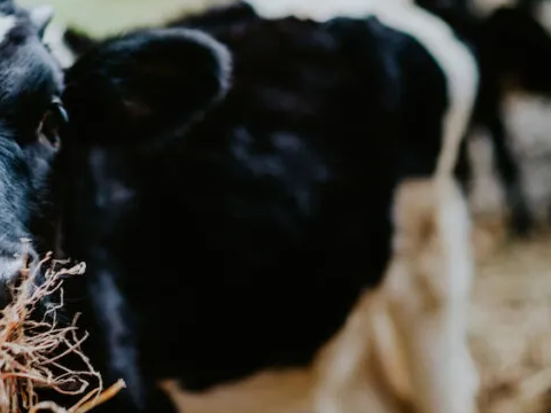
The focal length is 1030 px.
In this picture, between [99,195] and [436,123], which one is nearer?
[99,195]

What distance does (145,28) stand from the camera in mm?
2387

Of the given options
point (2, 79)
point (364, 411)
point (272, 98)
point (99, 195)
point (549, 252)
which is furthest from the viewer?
point (549, 252)

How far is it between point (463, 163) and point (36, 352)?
88.7 inches

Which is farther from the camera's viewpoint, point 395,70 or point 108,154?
point 395,70

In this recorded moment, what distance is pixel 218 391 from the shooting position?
270 cm

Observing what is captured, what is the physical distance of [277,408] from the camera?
2.98 m

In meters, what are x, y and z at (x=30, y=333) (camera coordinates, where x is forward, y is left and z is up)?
(1.70, 0.41, -0.21)

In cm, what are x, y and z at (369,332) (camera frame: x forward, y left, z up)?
(323, -29, -39)

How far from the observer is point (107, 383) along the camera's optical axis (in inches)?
81.3

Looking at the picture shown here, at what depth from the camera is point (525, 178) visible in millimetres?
5674

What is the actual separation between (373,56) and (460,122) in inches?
16.5

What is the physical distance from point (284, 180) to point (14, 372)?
122cm

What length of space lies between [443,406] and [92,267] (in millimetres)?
1372

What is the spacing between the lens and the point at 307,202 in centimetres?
275

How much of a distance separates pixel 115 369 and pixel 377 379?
57.4 inches

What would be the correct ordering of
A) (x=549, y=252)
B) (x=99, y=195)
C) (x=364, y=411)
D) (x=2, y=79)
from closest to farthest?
(x=2, y=79) < (x=99, y=195) < (x=364, y=411) < (x=549, y=252)

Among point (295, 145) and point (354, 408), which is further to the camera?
point (354, 408)

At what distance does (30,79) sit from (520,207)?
3.98m

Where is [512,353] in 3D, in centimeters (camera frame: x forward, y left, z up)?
(408, -92, -57)

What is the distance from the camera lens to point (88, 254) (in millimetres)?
2222

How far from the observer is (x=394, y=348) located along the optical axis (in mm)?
3300

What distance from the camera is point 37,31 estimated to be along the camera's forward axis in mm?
2135
